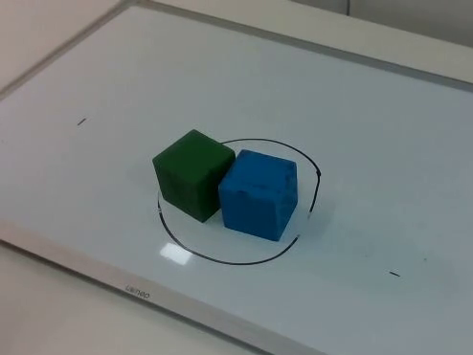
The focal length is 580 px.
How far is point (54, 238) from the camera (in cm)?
49.5
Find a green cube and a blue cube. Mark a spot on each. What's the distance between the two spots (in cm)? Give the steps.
Green cube: pixel (192, 166), depth ≈ 48.0 cm
Blue cube: pixel (259, 188), depth ≈ 45.8 cm
Gap in the image plane ≈ 5.9 cm
Depth gap = 48.0 − 45.8 = 2.2 cm
Distance = √(gap in the image plane² + depth gap²) = √(5.9² + 2.2²) = 6.3 cm
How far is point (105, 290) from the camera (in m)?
0.46
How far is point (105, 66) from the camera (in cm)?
66.4
